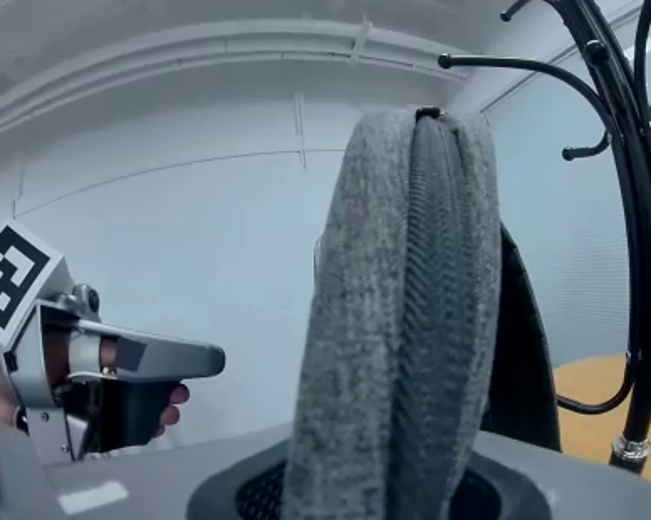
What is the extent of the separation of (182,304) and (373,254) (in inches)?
69.36

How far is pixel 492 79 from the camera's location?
1.40 metres

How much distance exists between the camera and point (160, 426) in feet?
0.54

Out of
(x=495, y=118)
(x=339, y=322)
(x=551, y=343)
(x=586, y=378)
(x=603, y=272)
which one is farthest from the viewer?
(x=495, y=118)

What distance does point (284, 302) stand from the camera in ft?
5.34

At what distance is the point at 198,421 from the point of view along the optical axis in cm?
147.2

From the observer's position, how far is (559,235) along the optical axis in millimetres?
1096

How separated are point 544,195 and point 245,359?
6.984 ft

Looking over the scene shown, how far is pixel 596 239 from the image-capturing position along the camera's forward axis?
0.87m

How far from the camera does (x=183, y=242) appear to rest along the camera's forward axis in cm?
157.8

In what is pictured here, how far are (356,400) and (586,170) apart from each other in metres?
1.65

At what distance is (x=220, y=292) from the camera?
1.58 metres

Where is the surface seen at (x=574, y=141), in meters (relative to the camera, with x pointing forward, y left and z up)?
(0.932, -1.283, 0.707)

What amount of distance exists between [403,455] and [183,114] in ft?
7.18

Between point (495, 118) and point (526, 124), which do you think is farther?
point (495, 118)

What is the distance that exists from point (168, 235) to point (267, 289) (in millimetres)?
727

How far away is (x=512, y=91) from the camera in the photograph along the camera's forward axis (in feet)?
4.16

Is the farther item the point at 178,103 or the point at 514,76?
the point at 178,103

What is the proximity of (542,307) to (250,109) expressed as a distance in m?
2.38

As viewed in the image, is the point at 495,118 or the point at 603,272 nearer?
the point at 603,272

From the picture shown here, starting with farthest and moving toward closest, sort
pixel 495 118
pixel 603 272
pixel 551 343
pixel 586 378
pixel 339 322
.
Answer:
pixel 495 118, pixel 551 343, pixel 603 272, pixel 586 378, pixel 339 322

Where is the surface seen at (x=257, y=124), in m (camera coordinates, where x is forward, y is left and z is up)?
(1.723, 0.489, 0.939)

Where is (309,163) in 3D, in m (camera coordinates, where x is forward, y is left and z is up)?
(1.742, 0.119, 0.660)
